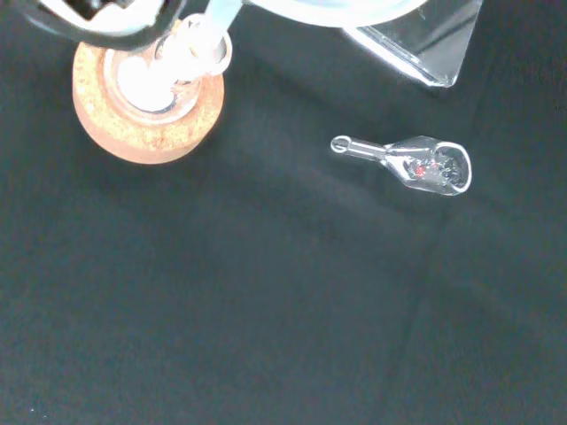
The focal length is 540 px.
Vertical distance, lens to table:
31 cm
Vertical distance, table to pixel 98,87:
3 cm
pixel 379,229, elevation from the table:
0 cm
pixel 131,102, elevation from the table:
3 cm
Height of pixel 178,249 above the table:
0 cm
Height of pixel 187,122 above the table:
3 cm
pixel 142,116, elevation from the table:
3 cm
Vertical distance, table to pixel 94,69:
3 cm
